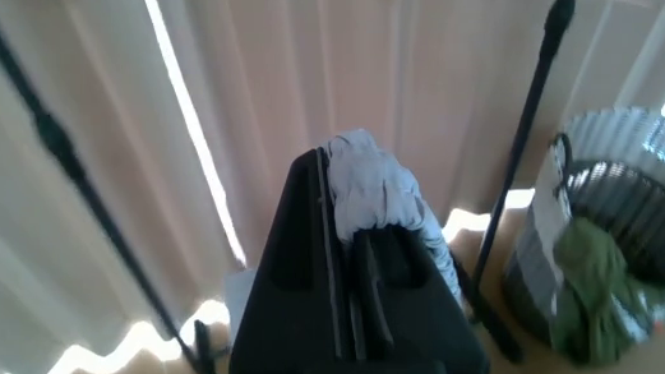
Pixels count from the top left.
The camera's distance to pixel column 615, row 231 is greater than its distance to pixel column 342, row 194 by 1076 mm.
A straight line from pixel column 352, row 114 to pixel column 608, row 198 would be 757 mm long.
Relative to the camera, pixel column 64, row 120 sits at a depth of 652 mm.
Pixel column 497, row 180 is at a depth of 1271 mm.
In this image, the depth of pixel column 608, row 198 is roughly 1164 mm.
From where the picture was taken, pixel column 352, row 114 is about 905 mm away.
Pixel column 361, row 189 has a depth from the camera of 98 mm.
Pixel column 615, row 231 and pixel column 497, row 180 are 321 mm apart.
